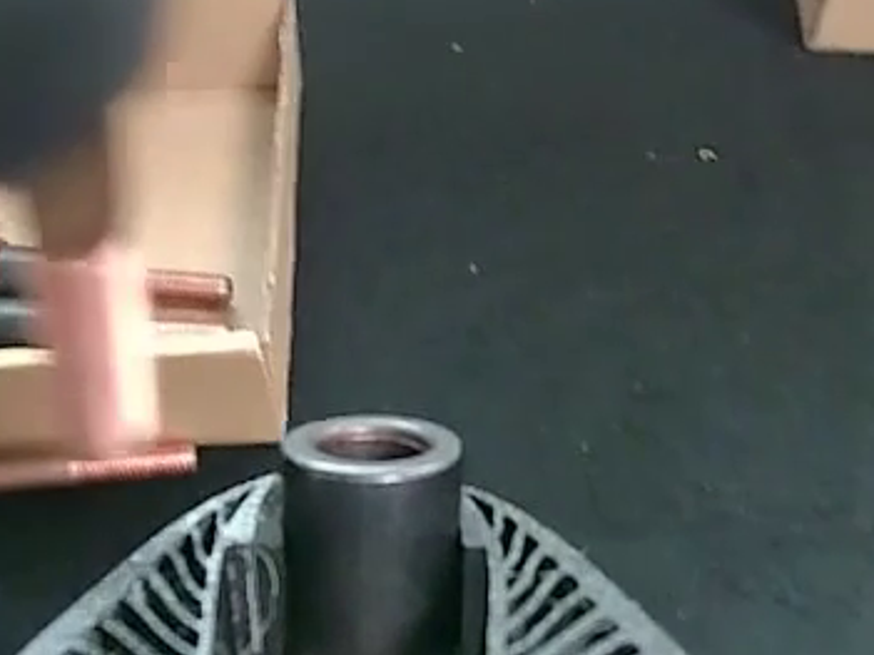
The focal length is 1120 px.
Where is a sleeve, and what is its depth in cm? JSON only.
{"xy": [369, 603], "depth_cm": 12.2}
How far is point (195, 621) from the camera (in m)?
0.11
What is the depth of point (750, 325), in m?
0.32
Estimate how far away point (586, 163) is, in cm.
36.2
